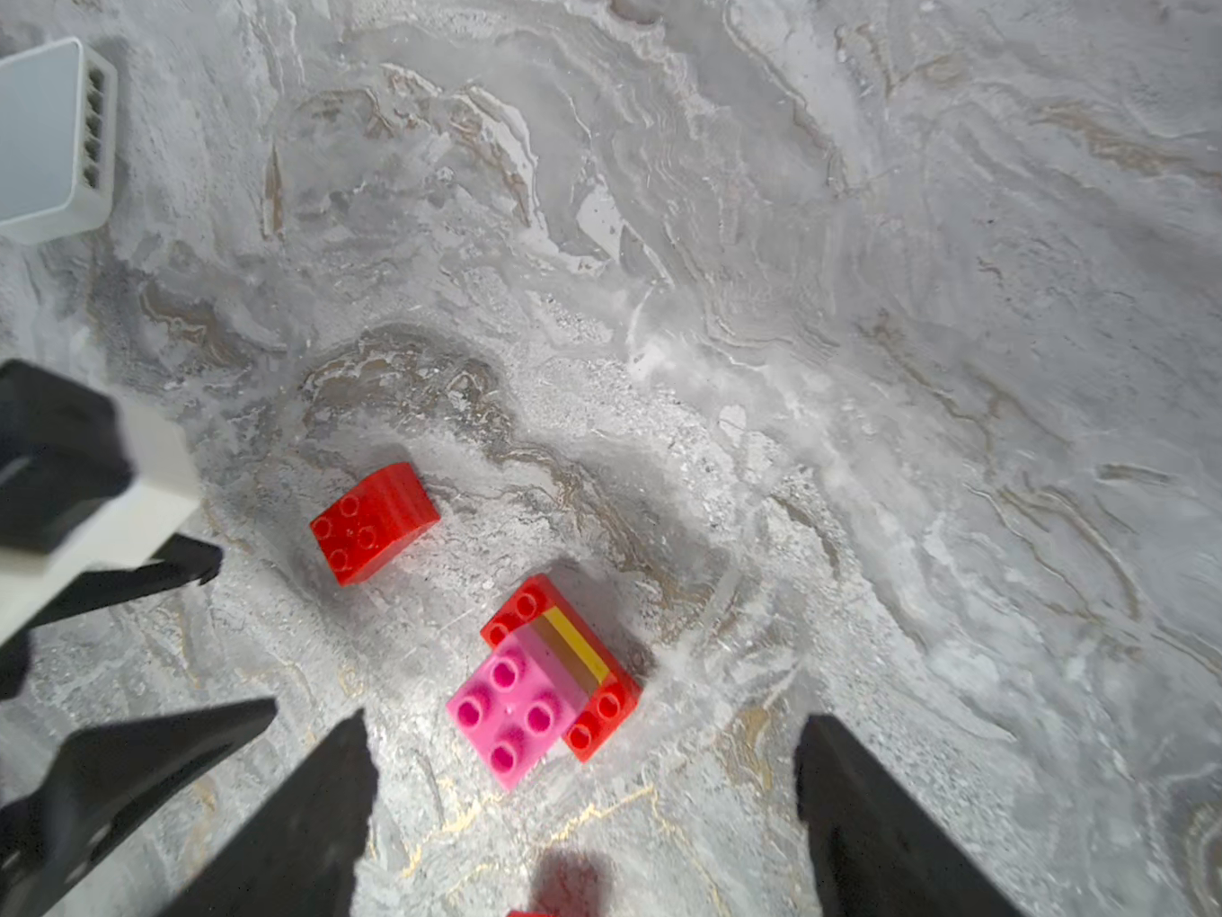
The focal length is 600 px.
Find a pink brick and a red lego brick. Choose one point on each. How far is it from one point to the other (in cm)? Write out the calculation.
Pink brick: at (518, 704), depth ~ 18.9 cm
Red lego brick: at (386, 513), depth ~ 26.8 cm
Difference in the image plane ~ 8.0 cm
Depth difference = 26.8 - 18.9 = 7.9 cm
Total distance = sqrt(difference in the image plane**2 + depth difference**2) = sqrt(8.0**2 + 7.9**2) = 11.2 cm
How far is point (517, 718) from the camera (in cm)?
18.8
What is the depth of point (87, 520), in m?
0.150
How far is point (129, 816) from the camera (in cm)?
19.6
